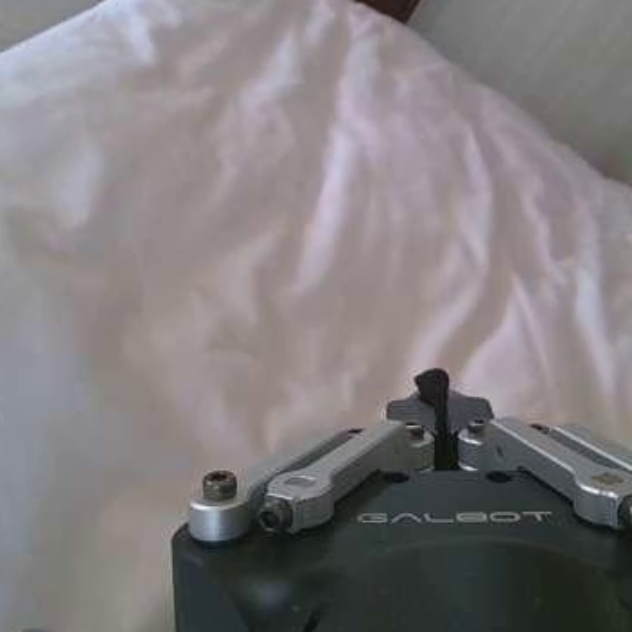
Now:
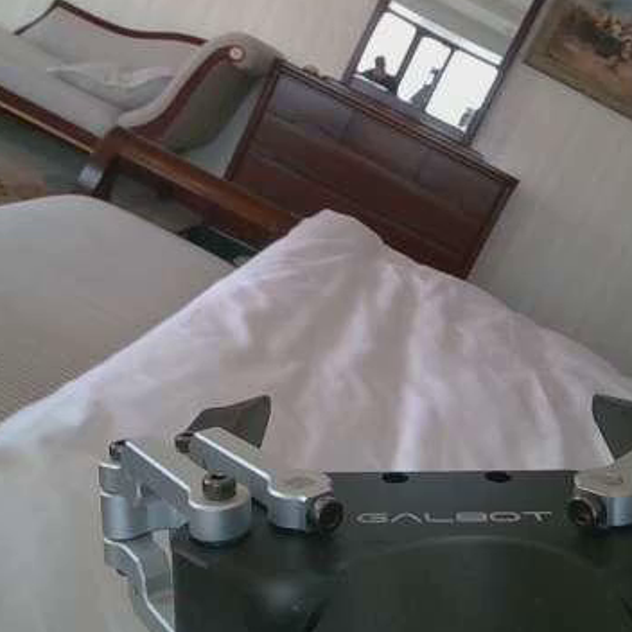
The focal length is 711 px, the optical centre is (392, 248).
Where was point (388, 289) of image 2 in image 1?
[320, 23]
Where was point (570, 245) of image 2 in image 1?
[513, 1]
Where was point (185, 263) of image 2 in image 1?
out of view
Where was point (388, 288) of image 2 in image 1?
[320, 21]
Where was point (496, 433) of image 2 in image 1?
[428, 185]
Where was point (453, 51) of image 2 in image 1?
out of view
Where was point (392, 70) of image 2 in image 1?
out of view
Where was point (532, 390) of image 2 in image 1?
[465, 143]
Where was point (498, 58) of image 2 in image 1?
out of view
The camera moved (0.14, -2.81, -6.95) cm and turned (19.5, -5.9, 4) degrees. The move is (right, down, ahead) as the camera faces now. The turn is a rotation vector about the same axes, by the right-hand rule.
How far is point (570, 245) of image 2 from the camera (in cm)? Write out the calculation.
In image 1: (513, 1)
Lens distortion: small
Corrected for the turn = (513, 1) rotated by (-19.5, 5.9, -4) degrees = (572, 240)
Shift in y = 240 - 245 = -5 px, too small to triangulate
Depth ≈ 352.7 cm
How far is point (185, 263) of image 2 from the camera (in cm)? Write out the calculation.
In image 1: out of view, so can't triangulate
Depth ≈ 140.8 cm
